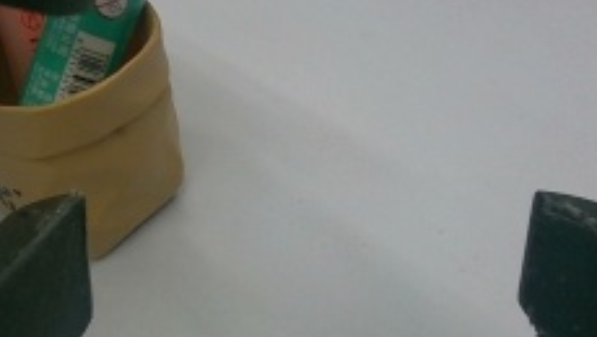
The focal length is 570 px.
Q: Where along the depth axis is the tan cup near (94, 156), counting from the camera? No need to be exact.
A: 6in.
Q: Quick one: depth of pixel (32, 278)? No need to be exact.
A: 3in.
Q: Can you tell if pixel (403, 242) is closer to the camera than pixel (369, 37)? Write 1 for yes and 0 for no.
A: 1
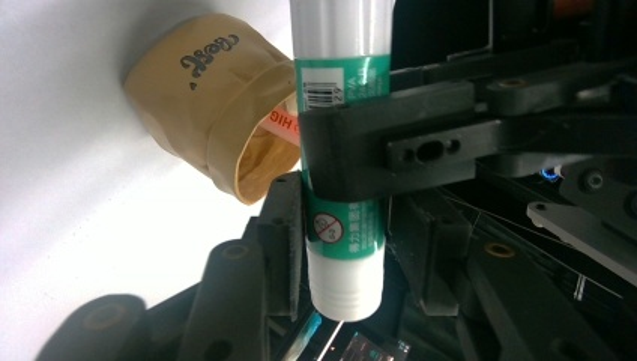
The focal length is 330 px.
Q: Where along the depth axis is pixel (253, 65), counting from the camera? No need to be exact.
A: 6in.
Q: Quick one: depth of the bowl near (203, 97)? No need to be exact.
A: 6in.
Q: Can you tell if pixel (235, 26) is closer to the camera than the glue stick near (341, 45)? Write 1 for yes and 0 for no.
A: 0
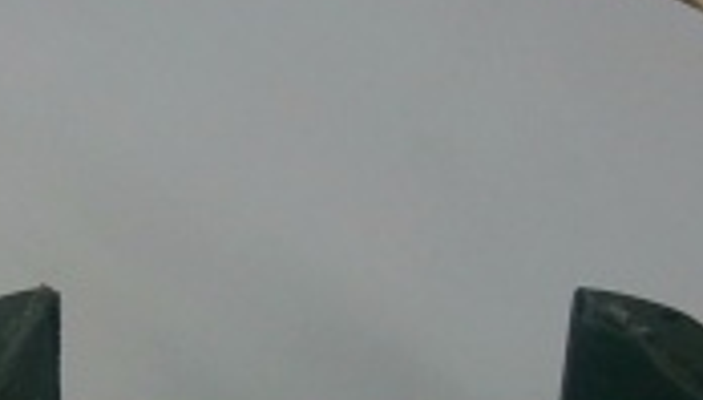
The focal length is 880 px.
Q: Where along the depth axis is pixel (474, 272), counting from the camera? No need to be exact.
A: 9in.
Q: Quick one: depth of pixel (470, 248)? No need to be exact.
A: 10in.
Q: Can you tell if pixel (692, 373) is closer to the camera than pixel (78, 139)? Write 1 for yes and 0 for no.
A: 1
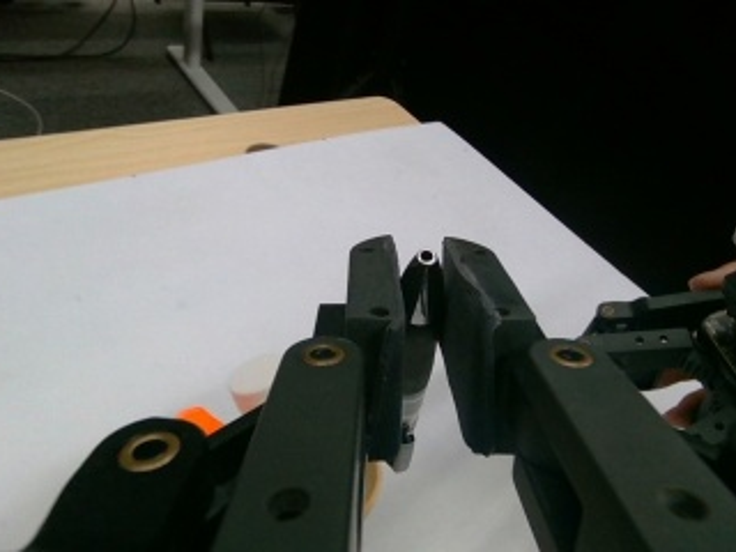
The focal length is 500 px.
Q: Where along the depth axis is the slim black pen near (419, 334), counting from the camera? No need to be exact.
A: 5in.
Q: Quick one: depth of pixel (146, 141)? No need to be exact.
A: 19in.
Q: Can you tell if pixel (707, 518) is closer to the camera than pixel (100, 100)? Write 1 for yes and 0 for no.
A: 1
